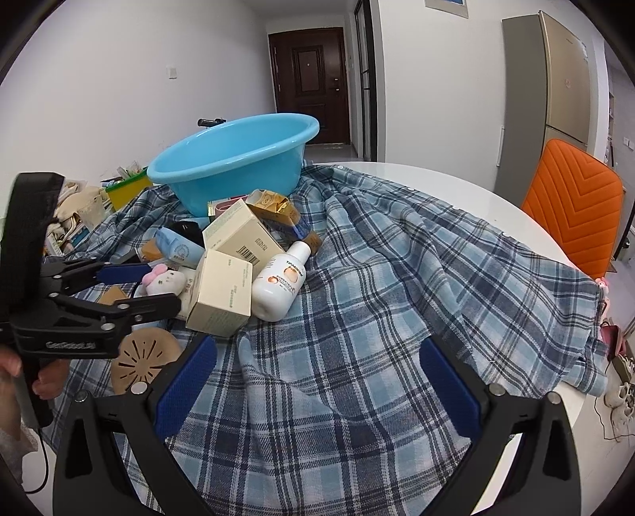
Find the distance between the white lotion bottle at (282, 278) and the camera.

204 mm

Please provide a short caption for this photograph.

A gripper approaches a cluttered table covered with a plaid cloth and assorted household items.

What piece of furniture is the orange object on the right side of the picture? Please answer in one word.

Chair

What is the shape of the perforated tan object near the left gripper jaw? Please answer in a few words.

Round and flat

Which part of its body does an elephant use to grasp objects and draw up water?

An elephant uses its trunk to grasp objects and draw up water.

